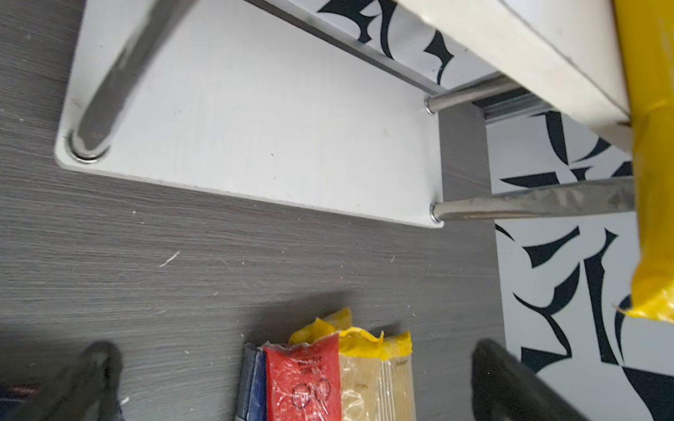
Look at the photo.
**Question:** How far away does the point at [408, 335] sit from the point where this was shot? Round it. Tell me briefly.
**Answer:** 57 cm.

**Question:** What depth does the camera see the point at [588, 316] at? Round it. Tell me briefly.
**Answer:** Close to 77 cm.

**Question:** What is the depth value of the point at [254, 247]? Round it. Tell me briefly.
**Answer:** Close to 43 cm.

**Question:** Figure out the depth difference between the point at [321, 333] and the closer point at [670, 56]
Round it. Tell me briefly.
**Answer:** About 28 cm further away.

